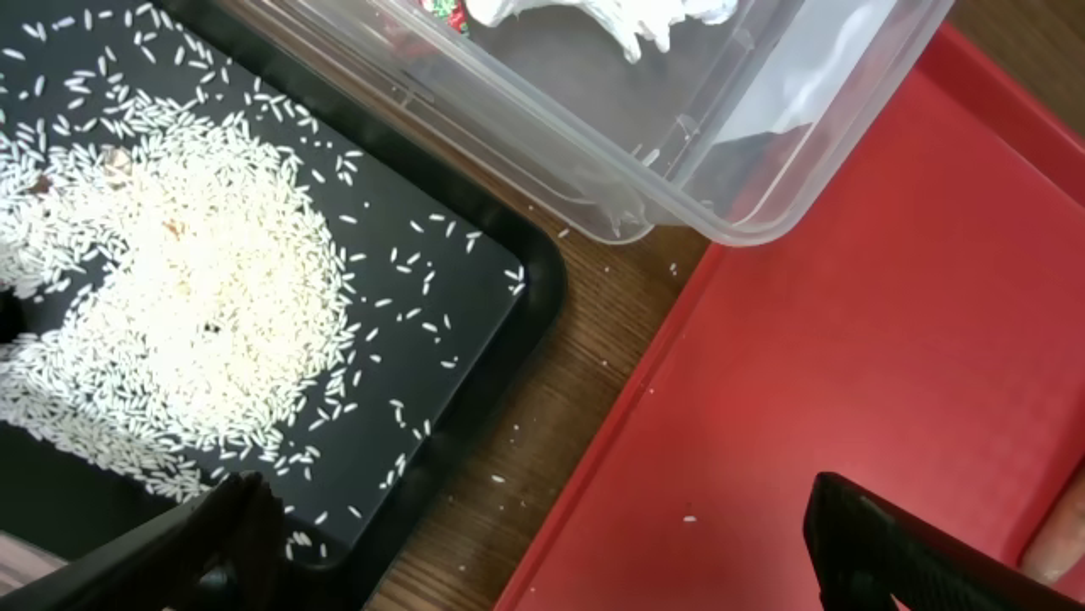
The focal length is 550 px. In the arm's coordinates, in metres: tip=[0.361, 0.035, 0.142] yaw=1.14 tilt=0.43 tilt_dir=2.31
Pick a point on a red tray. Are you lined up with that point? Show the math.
Red tray: at (814, 340)
Where the gripper would land: (481, 361)
Error right in the image ≈ 0.163 m
Error up in the image ≈ 0.007 m
Image right, in the arm's axes = (cos(yaw), sin(yaw)) = (cos(1.14), sin(1.14)) = (0.418, 0.909)
Image up, in the arm's axes = (-sin(yaw), cos(yaw)) = (-0.909, 0.418)
Move = error right × image right + error up × image up = 0.163 × (0.418, 0.909) + 0.007 × (-0.909, 0.418) = (0.062, 0.151) m
New position = tip + move = (0.361, 0.035) + (0.062, 0.151) = (0.423, 0.186) m
Length of the move = √(0.062² + 0.151²) = 0.163 m
Lined up (within 0.02 m)? 0.163 ≥ 0.02, so no
